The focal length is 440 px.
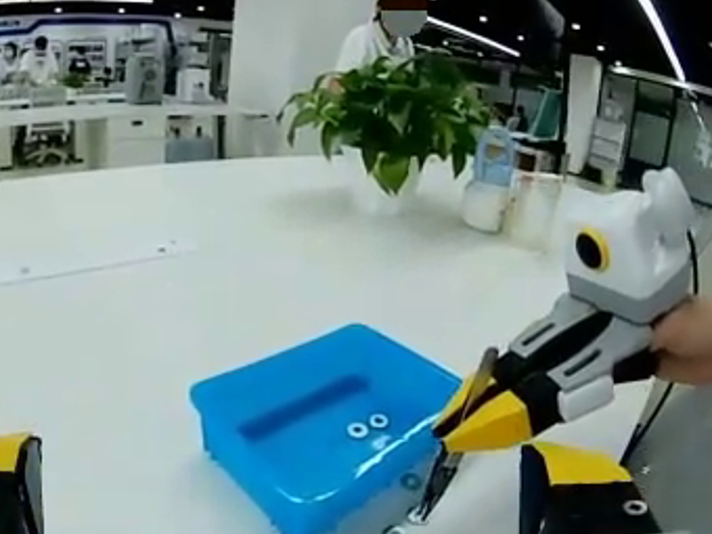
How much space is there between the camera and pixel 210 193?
0.88 m

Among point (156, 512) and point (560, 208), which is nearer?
point (156, 512)

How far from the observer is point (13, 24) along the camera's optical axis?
12.323 ft

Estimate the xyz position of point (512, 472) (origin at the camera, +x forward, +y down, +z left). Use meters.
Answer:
(0.302, 0.159, -0.125)

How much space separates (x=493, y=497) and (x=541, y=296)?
39.1 cm

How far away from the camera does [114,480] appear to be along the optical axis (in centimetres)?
23.6

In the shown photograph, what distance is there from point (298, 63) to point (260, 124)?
23.58 inches

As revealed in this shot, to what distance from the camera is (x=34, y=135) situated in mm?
3653

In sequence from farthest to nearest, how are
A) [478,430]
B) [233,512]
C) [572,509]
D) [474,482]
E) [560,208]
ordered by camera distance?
[560,208] > [474,482] > [233,512] > [478,430] > [572,509]

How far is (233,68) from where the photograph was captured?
3.43 meters

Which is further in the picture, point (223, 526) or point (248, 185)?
point (248, 185)

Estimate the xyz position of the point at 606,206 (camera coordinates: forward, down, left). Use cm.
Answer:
(22.4, -3.1, -14.6)

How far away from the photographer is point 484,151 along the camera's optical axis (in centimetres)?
81.2

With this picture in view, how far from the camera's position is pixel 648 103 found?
14.028ft

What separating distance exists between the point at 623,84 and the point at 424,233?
210.93 inches

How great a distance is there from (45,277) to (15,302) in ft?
0.23

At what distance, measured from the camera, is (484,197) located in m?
0.83

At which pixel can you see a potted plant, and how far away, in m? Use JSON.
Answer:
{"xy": [398, 116], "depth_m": 0.688}
